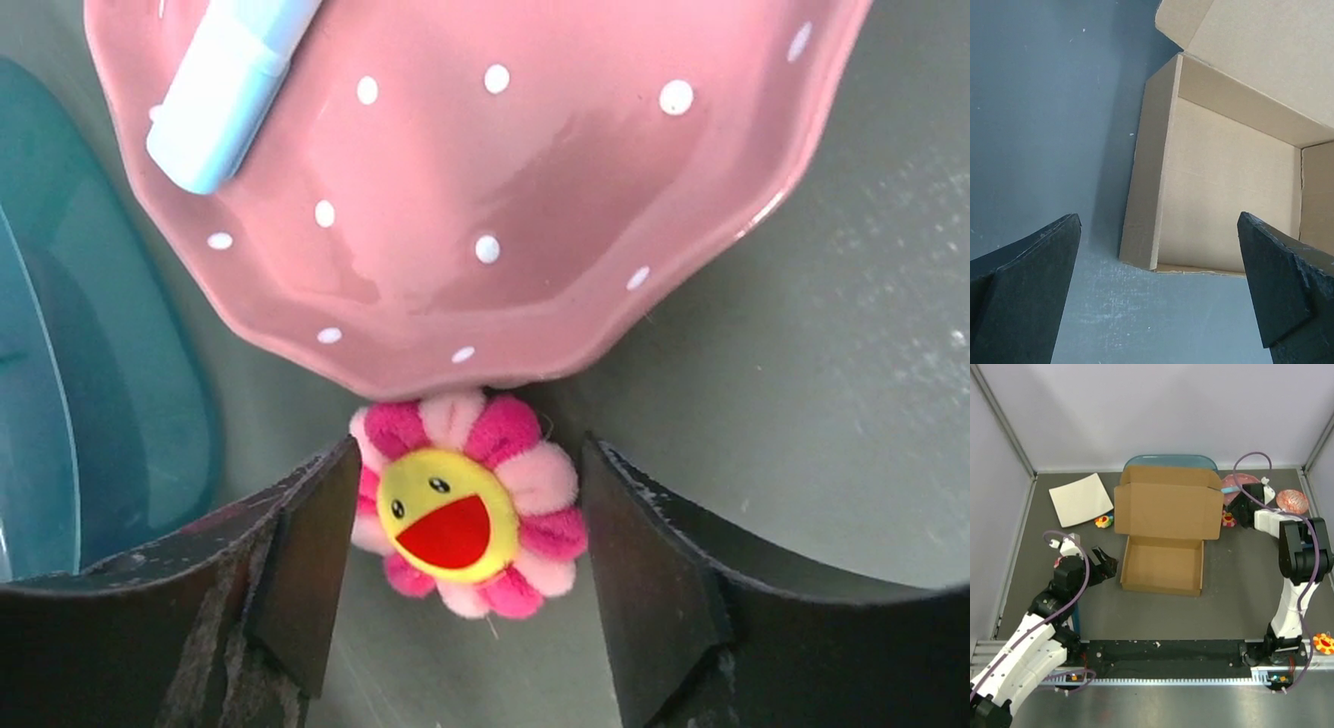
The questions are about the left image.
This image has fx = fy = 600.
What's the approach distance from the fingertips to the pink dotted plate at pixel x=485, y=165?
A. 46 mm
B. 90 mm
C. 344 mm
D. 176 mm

A. 46 mm

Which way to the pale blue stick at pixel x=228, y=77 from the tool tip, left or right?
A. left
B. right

A. left

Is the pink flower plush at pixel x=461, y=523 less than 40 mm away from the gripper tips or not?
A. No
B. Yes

B. Yes

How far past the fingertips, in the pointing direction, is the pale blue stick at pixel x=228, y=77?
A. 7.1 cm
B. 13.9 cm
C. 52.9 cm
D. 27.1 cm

A. 7.1 cm

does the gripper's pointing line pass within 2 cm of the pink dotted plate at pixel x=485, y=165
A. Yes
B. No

B. No

